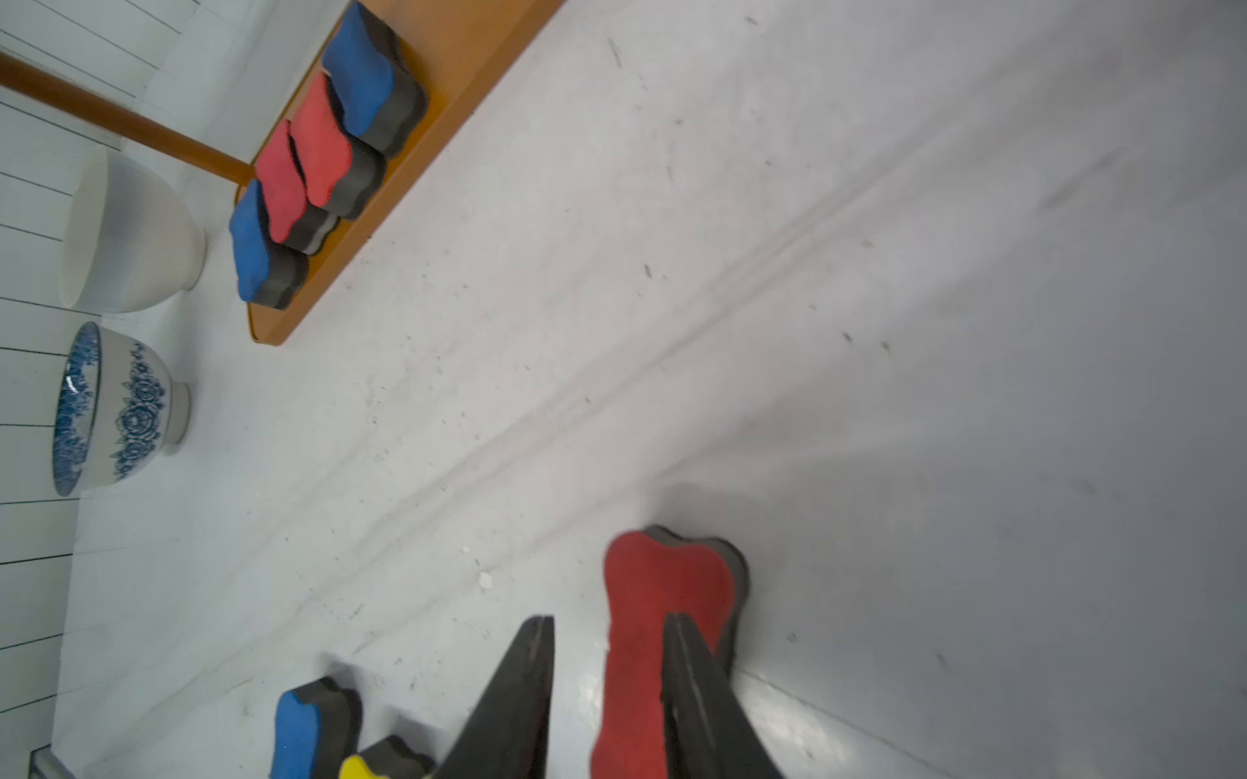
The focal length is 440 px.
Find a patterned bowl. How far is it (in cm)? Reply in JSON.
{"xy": [123, 409], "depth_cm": 30.2}
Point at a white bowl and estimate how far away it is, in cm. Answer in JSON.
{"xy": [132, 255], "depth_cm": 32.2}
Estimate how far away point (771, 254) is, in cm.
13.0
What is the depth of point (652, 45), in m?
0.159
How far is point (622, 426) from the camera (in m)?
0.149
